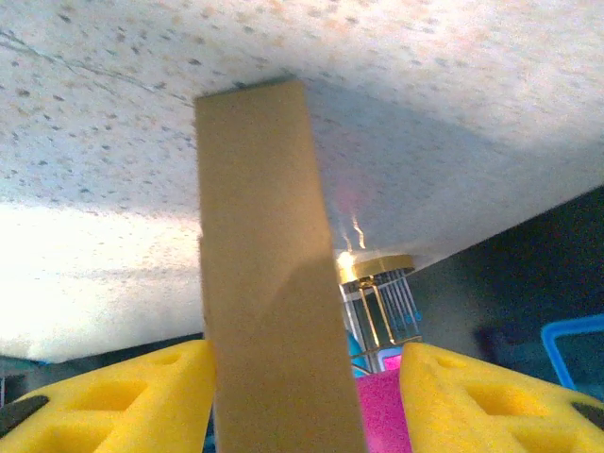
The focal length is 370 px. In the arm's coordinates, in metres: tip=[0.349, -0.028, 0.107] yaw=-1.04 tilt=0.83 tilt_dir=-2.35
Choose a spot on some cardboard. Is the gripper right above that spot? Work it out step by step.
Cardboard: pixel (286, 395)
Going straight down, the gripper lands at: (229, 62)
Gap right in the image ≈ -0.009 m, ignoring height (the point only appears right of the landing spot because of the viewpoint)
Gap up in the image ≈ -0.015 m
Image right, in the arm's axes = (cos(yaw), sin(yaw)) = (cos(-1.04), sin(-1.04)) = (0.506, -0.862)
Image up, in the arm's axes = (-sin(yaw), cos(yaw)) = (0.862, 0.506)
Move = gap right * image right + gap up * image up = -0.009 * (0.506, -0.862) + (-0.015) * (0.862, 0.506) = (-0.017, 0.000) m
Target = tip + move = (0.349, -0.028) + (-0.017, 0.000) = (0.332, -0.028) m
Length of the move = sqrt((-0.017)^2 + 0.000^2) = 0.017 m
Lined up (within 0.02 m)? 0.017 < 0.02, so yes
